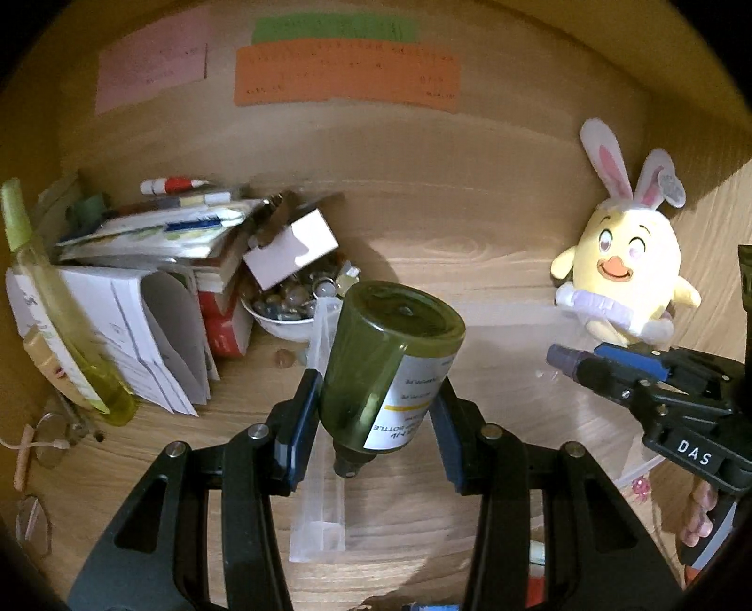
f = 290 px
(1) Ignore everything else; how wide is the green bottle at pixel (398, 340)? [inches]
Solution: I'd estimate 1.5 inches.
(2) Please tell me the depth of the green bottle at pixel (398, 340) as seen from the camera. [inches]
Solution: I'd say 3.1 inches.
